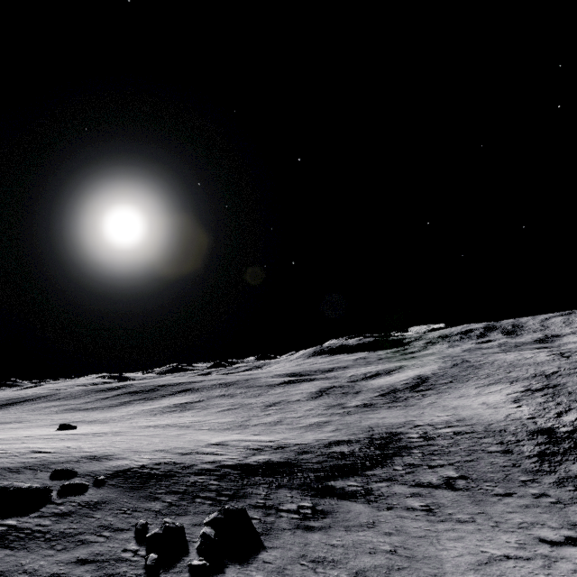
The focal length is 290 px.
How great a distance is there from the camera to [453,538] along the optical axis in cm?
1255

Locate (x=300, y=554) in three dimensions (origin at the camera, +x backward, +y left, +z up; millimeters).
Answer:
(-10734, -453, -9913)

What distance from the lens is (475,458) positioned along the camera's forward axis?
2150cm

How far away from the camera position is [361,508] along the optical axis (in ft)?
48.7

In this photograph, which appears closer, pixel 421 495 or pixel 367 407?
pixel 421 495

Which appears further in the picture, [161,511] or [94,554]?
[161,511]

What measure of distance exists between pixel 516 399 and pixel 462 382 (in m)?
14.1

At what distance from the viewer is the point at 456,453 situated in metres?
22.5

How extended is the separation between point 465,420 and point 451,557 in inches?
930

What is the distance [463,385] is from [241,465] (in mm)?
44586

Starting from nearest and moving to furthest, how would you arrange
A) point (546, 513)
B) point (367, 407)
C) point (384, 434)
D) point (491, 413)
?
point (546, 513), point (384, 434), point (491, 413), point (367, 407)

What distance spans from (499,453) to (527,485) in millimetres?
4982

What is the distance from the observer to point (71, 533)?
1026cm

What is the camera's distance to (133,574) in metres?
8.68

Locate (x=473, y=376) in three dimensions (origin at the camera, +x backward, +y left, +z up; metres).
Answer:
(-53.56, -34.40, -16.32)

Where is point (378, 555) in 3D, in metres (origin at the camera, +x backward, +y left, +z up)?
(-11.05, -3.44, -10.24)

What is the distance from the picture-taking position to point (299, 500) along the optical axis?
15.1 metres

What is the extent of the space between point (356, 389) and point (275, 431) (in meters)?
30.8

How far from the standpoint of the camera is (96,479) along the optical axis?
14.6m

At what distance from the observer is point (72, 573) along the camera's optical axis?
27.4 ft

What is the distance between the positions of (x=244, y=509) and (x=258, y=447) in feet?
38.3

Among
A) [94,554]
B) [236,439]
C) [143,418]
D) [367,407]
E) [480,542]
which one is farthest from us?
[143,418]

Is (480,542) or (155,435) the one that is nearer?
(480,542)
